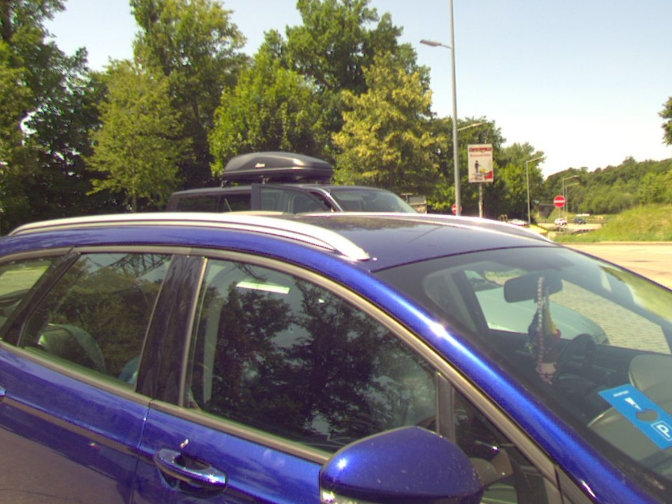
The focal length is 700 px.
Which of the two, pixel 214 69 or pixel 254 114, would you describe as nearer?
pixel 254 114

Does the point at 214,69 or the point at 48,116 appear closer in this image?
the point at 48,116

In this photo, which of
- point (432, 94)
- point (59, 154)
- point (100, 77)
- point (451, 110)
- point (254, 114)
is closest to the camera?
point (432, 94)

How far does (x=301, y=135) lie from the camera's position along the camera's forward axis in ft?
114

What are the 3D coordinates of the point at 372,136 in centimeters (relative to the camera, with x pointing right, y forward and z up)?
(125, 2381, 384)

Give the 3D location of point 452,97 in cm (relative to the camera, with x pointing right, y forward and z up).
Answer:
(452, 2674, 583)

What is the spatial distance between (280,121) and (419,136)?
1187cm

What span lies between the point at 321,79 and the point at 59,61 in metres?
33.3

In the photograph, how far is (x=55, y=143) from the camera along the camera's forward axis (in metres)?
39.4

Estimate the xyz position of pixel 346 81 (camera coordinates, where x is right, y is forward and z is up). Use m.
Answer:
(1.13, 70.75, 17.00)

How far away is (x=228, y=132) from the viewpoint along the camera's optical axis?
113ft

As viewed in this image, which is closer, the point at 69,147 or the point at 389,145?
the point at 389,145

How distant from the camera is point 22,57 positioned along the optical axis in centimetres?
3542

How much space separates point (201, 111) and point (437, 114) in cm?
2638

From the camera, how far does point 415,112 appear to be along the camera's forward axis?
79.3 feet

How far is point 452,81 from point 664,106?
2913 cm

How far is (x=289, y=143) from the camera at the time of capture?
3475 centimetres

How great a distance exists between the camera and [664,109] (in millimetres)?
48540

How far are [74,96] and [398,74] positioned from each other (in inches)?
894

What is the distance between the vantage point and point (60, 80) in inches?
1594

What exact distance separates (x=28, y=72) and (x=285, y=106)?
13.2 m

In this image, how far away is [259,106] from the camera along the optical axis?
34688 mm

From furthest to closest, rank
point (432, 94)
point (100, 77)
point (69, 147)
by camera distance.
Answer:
1. point (100, 77)
2. point (69, 147)
3. point (432, 94)
